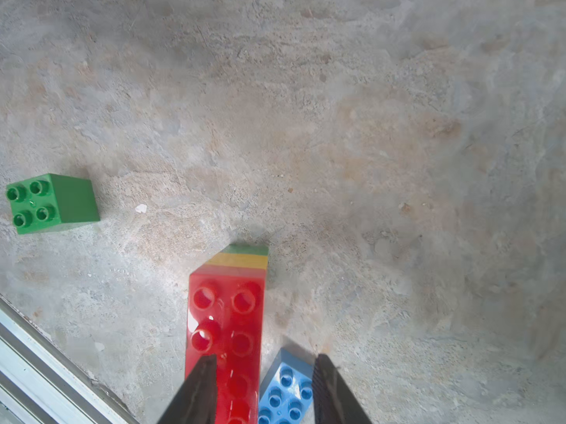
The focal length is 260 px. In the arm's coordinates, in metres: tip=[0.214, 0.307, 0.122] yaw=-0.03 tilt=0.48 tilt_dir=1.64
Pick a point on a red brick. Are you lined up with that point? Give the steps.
Red brick: at (226, 333)
Spot straight below the gripper: (273, 287)
Error right in the image ≈ -0.019 m
Error up in the image ≈ 0.001 m
Image right, in the arm's axes = (cos(yaw), sin(yaw)) = (cos(-0.03), sin(-0.03)) = (1.000, -0.030)
Image up, in the arm's axes = (-sin(yaw), cos(yaw)) = (0.030, 1.000)
Move = error right × image right + error up × image up = -0.019 × (1.000, -0.030) + 0.001 × (0.030, 1.000) = (-0.019, 0.002) m
Target = tip + move = (0.214, 0.307) + (-0.019, 0.002) = (0.195, 0.309) m
Length of the move = √((-0.019)² + 0.002²) = 0.019 m
Lined up (within 0.02 m)? 0.019 < 0.02, so yes
